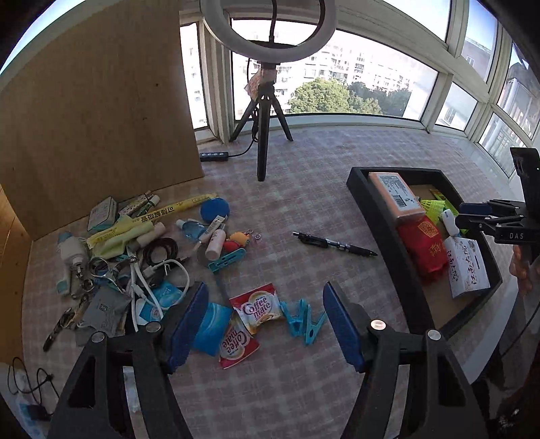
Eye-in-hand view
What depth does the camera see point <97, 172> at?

roughly 0.296 meters

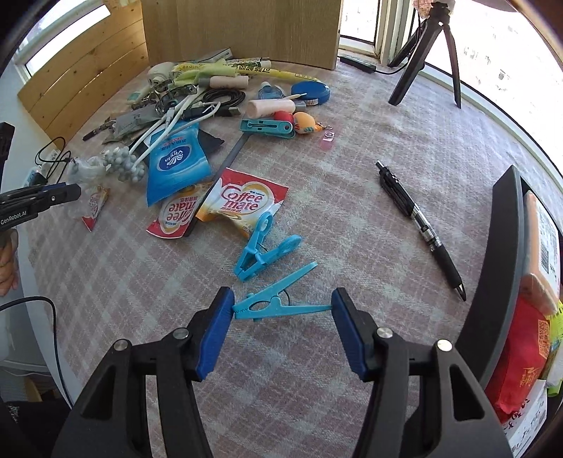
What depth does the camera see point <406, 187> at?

roughly 0.174 meters

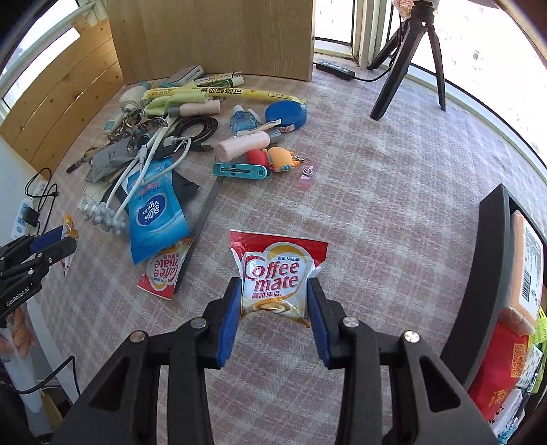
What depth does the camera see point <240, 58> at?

roughly 0.264 meters

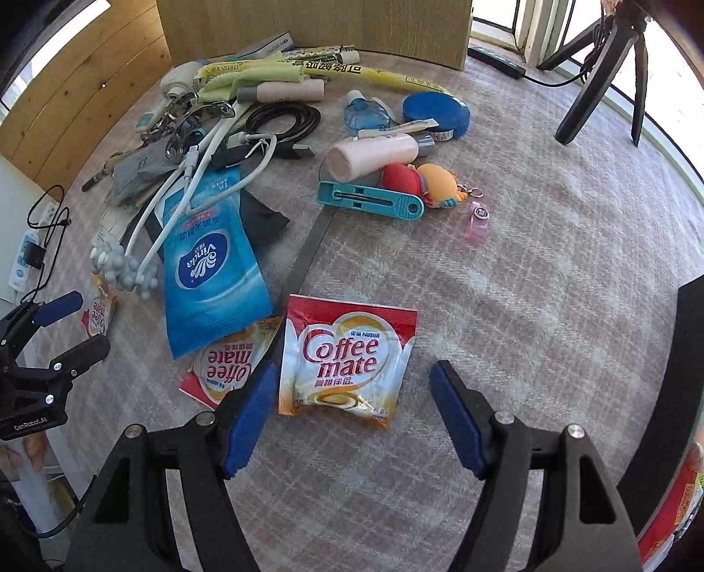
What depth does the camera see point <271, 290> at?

roughly 0.140 meters

